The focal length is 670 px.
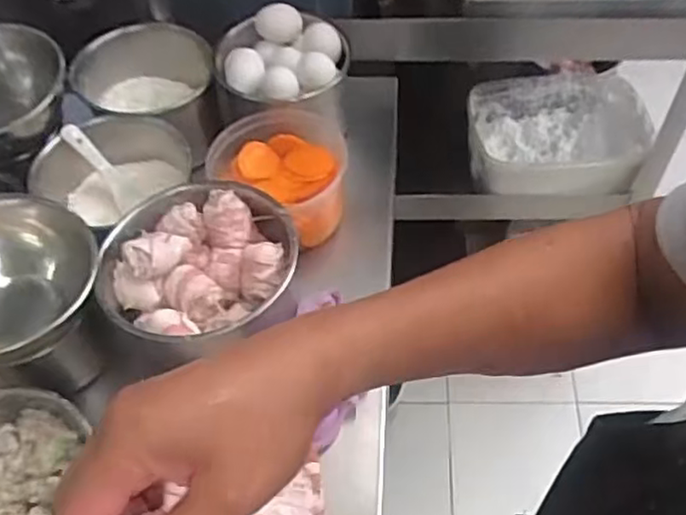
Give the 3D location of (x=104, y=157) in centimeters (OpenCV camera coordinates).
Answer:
(-24.9, -10.3, 73.8)

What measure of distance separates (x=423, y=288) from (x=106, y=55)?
0.60m

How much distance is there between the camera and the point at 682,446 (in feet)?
0.82

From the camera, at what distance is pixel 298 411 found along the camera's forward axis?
29.9 cm

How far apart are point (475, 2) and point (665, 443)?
686 mm

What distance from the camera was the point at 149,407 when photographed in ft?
0.94

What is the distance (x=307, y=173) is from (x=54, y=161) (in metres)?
0.26

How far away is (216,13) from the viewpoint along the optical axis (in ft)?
3.06

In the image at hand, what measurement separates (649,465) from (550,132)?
3.407 ft

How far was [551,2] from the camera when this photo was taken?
825 mm

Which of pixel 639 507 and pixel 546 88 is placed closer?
pixel 639 507

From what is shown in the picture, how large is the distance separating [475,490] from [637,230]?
1.03 m

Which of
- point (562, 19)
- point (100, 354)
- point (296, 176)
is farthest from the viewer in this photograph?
point (562, 19)

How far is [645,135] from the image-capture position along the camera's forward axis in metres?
1.12

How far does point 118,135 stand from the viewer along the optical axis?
2.429ft

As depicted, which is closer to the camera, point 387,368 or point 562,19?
point 387,368

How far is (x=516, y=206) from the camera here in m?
1.12

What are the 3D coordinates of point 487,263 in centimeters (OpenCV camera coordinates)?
(8.5, 0.4, 38.5)

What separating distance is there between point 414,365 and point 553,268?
0.11 metres

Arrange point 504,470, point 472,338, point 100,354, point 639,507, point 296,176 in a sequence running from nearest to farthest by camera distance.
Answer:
point 639,507 < point 472,338 < point 100,354 < point 296,176 < point 504,470

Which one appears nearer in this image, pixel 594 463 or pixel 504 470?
pixel 594 463

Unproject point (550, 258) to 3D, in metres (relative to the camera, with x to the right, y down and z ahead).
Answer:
(0.127, 0.001, 0.400)

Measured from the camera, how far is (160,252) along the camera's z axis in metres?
0.60
